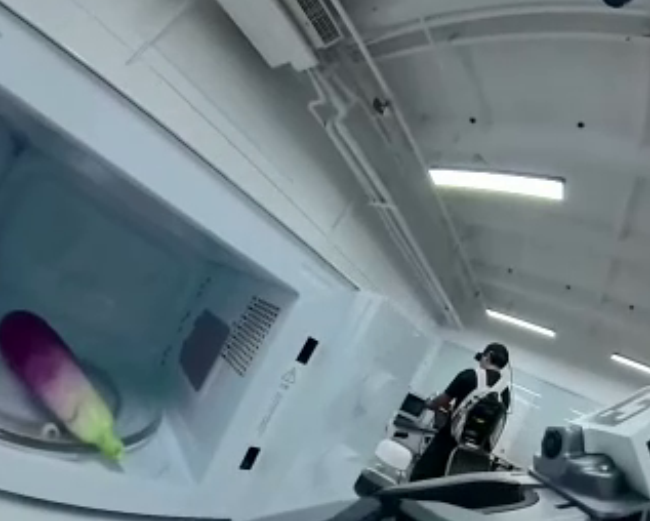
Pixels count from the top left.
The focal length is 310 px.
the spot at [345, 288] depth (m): 0.26
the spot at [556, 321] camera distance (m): 4.82
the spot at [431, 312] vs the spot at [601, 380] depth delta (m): 2.08
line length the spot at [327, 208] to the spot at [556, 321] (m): 4.75
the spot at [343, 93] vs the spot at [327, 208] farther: spot at [327, 208]
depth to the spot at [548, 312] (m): 4.81
